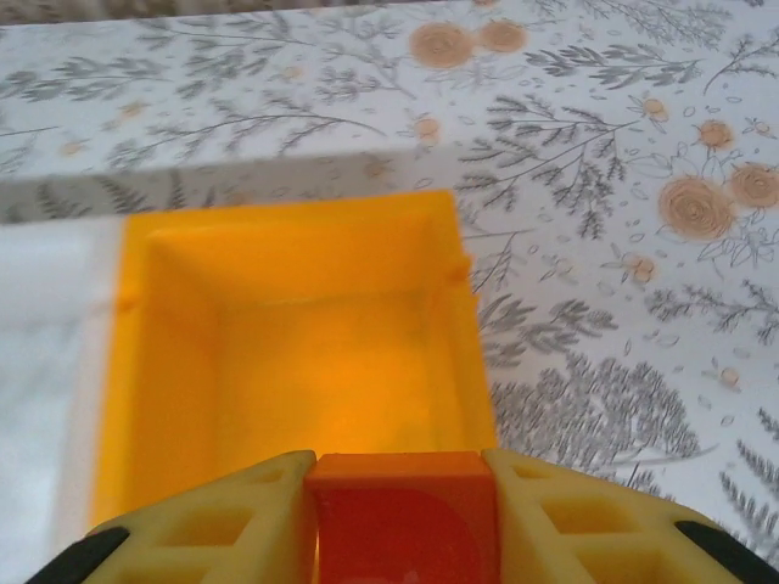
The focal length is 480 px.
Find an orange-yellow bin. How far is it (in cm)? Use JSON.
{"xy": [280, 329], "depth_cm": 23.2}
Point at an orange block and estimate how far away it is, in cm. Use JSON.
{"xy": [404, 517], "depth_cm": 7.9}
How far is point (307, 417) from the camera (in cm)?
21.8
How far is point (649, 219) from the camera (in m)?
0.260
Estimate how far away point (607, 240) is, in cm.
25.5
